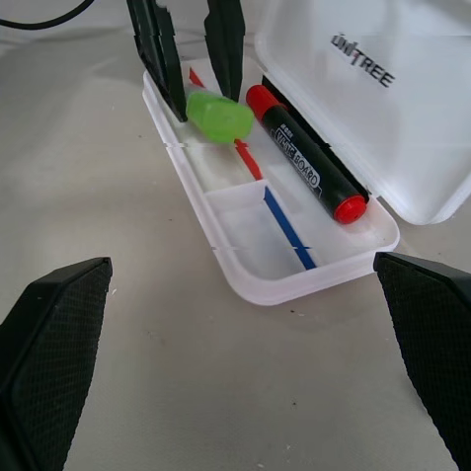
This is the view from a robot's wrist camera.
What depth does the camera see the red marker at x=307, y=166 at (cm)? 23.4 cm.
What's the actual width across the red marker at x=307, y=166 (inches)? 0.7 in.
